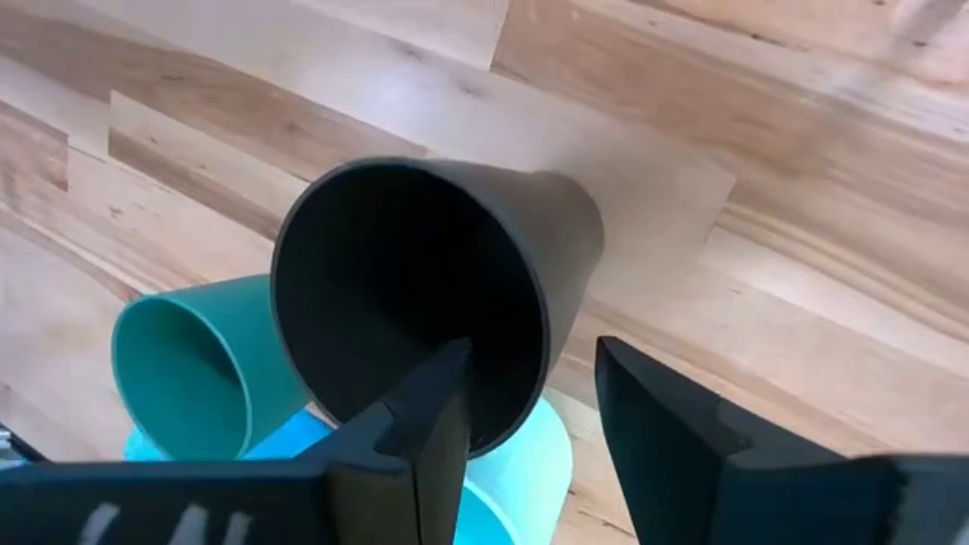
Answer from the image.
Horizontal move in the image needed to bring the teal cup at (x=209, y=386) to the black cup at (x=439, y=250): right.
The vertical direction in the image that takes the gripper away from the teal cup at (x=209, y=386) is up.
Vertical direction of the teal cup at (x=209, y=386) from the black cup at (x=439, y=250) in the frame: down
